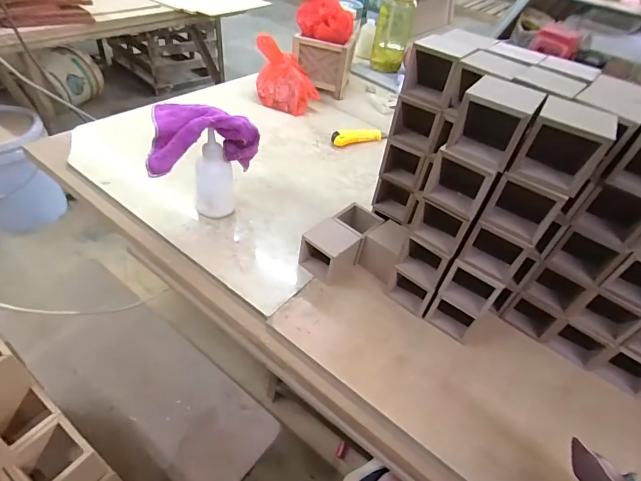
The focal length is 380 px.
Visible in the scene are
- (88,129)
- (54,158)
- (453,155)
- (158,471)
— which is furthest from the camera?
(88,129)

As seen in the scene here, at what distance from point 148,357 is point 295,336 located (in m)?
0.403

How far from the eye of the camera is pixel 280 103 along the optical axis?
3.011 feet

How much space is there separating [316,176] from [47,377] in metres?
0.597

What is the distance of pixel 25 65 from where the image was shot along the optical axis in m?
1.233

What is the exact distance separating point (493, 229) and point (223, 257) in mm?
368

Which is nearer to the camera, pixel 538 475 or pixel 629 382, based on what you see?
pixel 538 475

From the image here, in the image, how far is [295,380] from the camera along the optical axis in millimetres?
476

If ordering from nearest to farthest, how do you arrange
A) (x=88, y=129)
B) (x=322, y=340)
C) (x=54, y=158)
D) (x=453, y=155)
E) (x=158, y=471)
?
(x=453, y=155) < (x=322, y=340) < (x=158, y=471) < (x=54, y=158) < (x=88, y=129)

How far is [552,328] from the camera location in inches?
20.45

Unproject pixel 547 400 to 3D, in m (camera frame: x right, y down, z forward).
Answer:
(0.284, 0.200, 0.478)

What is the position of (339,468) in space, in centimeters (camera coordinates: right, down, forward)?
(5.0, 60.3, 101.3)

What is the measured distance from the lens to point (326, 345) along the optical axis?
0.485 meters

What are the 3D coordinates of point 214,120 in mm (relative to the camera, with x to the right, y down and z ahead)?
(-142, -161, 514)

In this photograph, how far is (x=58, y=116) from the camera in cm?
136.6

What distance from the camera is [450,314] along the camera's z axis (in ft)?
1.726

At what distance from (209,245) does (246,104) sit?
49.2 cm

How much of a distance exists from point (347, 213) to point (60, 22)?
123.6 centimetres

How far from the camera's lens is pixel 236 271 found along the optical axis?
55.5 cm

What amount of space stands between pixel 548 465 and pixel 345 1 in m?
1.127

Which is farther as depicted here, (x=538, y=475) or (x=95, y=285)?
(x=95, y=285)

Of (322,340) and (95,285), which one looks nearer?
(322,340)

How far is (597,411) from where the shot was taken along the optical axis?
475 mm
